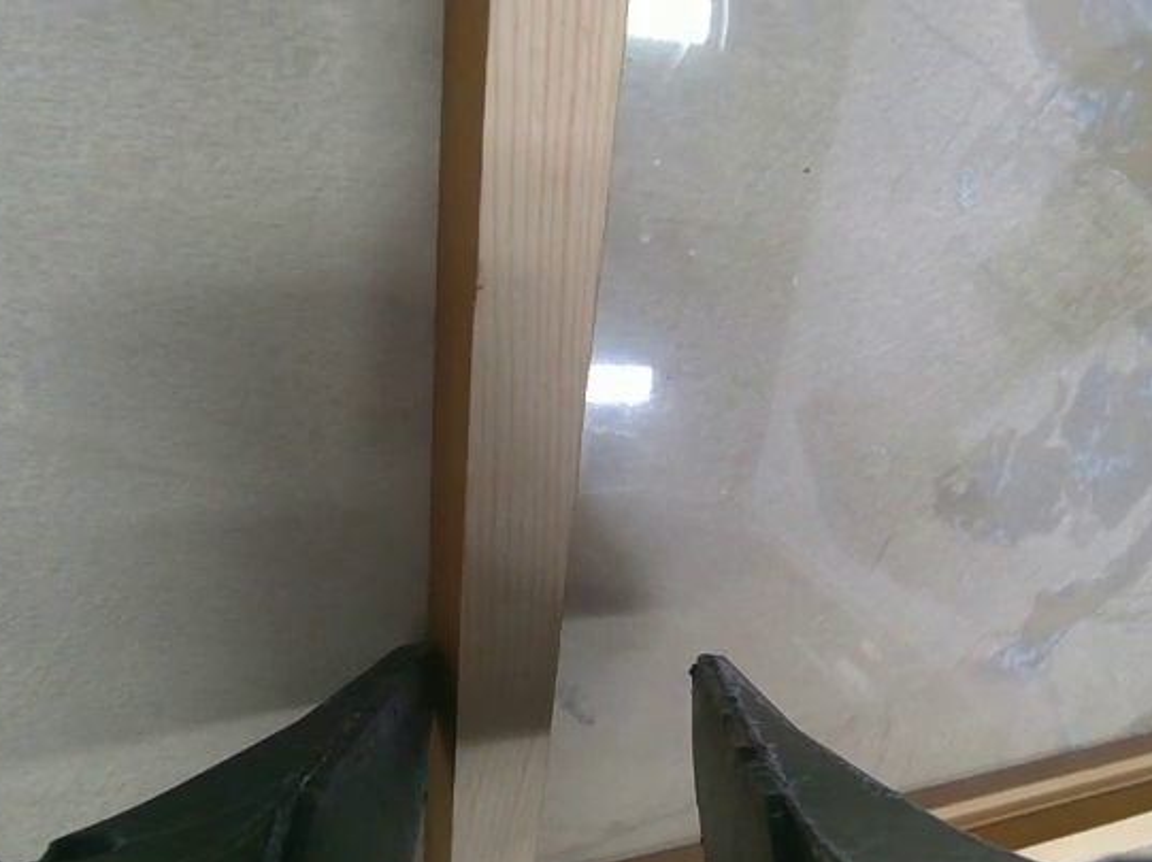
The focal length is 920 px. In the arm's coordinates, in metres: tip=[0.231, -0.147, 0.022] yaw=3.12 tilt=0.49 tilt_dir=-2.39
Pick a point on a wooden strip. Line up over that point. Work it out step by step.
Wooden strip: at (533, 52)
Spot straight below the gripper: (563, 668)
Offset right in the image ≈ -0.005 m
Offset up in the image ≈ 0.089 m
Image right, in the arm's axes = (cos(yaw), sin(yaw)) = (cos(3.12), sin(3.12)) = (-1.000, 0.022)
Image up, in the arm's axes = (-sin(yaw), cos(yaw)) = (-0.022, -1.000)
Move = offset right × image right + offset up × image up = -0.005 × (-1.000, 0.022) + 0.089 × (-0.022, -1.000) = (0.003, -0.089) m
Goal = tip + move = (0.231, -0.147) + (0.003, -0.089) = (0.234, -0.236) m
Distance to move = √(0.003² + (-0.089)²) = 0.089 m
Lined up to begin with (within 0.02 m)? 0.089 ≥ 0.02, so no
